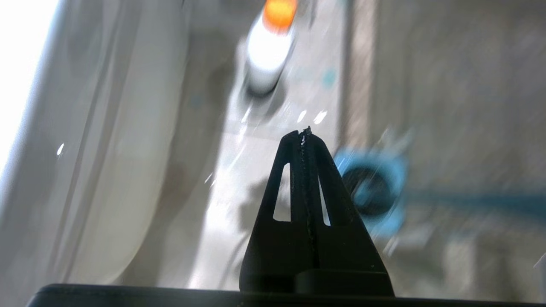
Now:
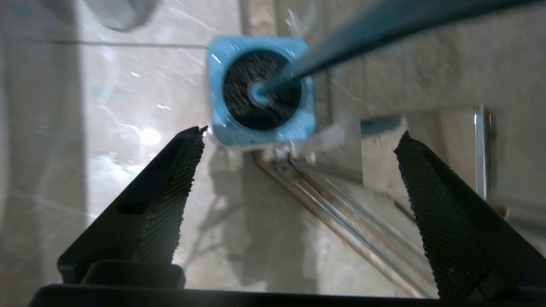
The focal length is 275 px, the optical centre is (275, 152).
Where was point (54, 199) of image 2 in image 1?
[180, 241]
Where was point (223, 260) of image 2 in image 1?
out of view
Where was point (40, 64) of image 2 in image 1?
[195, 142]
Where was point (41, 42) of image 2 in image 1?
[200, 128]
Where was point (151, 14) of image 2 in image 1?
[274, 116]
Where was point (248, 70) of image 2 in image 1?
[358, 178]
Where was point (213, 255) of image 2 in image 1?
out of view
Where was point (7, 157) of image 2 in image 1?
[159, 204]
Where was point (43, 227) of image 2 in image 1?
[167, 261]
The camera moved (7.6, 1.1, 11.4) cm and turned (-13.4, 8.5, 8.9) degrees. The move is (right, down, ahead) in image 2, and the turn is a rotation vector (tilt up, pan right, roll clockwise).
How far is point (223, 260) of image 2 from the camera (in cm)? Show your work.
In image 1: out of view, so can't triangulate
Depth ≈ 42.8 cm
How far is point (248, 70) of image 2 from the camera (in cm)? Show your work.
In image 1: (358, 178)
Lens distortion: small
Corrected for the turn = (358, 178) rotated by (13.4, -8.5, -8.9) degrees = (314, 104)
Disparity in x = 314 - 248 = 66 px
Pixels from centre = 314 - 275 = 39 px
Depth = (focal length · move right - pixels from centre · move ahead) / disparity = (275 · 7.6 - 39 · 11.4) / 66 = (2090 - 444.6) / 66 = 1645.4 / 66 = 24.9 cm
